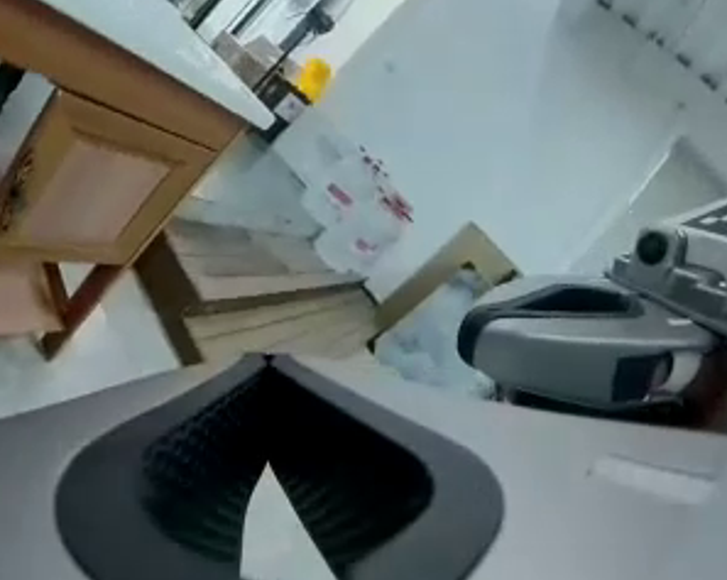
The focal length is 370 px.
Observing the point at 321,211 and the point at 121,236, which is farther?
the point at 321,211

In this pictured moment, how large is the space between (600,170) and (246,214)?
7.860 ft

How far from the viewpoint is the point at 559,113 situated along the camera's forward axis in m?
2.42

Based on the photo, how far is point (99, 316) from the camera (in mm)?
868

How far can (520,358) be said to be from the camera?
0.14 meters

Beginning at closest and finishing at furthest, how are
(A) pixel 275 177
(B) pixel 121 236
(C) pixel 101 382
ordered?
(B) pixel 121 236
(C) pixel 101 382
(A) pixel 275 177

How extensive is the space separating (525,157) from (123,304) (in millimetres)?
2628

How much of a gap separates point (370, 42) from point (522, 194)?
5.691 feet

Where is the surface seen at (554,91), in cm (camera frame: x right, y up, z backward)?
(146.4, 132.8, -240.8)

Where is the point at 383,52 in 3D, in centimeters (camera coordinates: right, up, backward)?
(25.1, 192.2, -268.0)

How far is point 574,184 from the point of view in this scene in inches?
97.13

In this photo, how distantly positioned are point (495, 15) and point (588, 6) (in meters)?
0.72

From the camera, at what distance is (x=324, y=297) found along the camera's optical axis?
82.58 inches

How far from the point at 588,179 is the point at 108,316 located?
2865 mm

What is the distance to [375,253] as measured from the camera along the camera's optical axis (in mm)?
2409

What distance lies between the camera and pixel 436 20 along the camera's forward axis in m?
2.54

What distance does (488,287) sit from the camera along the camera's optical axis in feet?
7.11

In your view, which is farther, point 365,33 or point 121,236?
point 365,33

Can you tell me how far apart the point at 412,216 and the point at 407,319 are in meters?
0.86

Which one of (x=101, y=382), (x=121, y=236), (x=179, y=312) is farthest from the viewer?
(x=179, y=312)

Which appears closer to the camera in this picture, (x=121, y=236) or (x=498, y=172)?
(x=121, y=236)

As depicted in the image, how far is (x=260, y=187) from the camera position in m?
1.83

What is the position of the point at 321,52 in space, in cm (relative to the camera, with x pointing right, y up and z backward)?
(-31.2, 228.2, -309.0)
